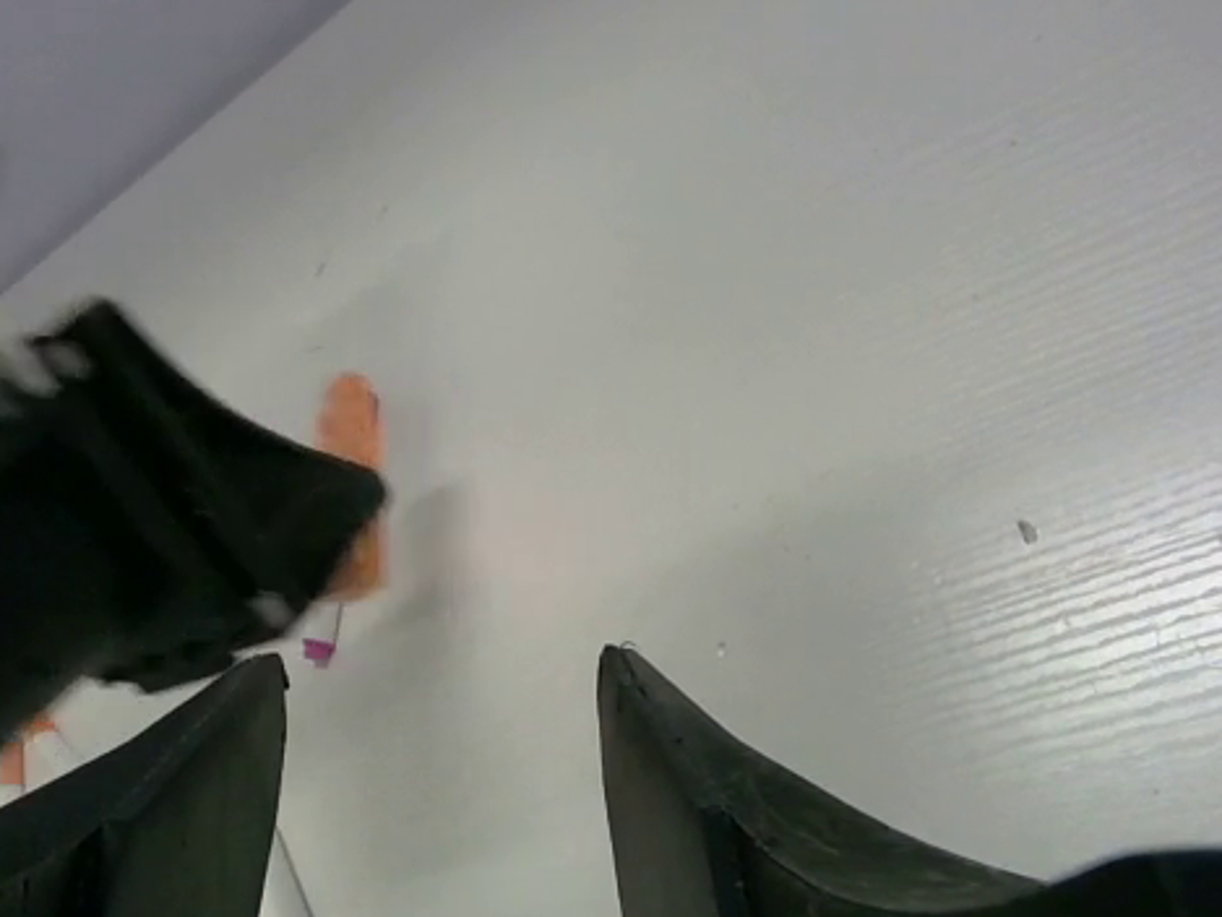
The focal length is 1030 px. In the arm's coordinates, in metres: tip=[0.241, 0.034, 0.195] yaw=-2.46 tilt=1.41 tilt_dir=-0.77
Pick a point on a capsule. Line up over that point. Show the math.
Capsule: pixel (355, 431)
Going straight down, the gripper lands at: (858, 855)
Offset right in the picture ≈ -0.173 m
Offset up in the picture ≈ 0.197 m
Picture right, in the arm's axes = (cos(yaw), sin(yaw)) = (cos(-2.46), sin(-2.46)) = (-0.777, -0.630)
Picture up, in the arm's axes = (-sin(yaw), cos(yaw)) = (0.630, -0.777)
Move = offset right × picture right + offset up × picture up = -0.173 × (-0.777, -0.630) + 0.197 × (0.630, -0.777) = (0.259, -0.044) m
Target = tip + move = (0.241, 0.034) + (0.259, -0.044) = (0.500, -0.010) m
Distance to move = √(0.259² + (-0.044)²) = 0.263 m
Lined up before moving (within 0.02 m)? 0.263 ≥ 0.02, so no
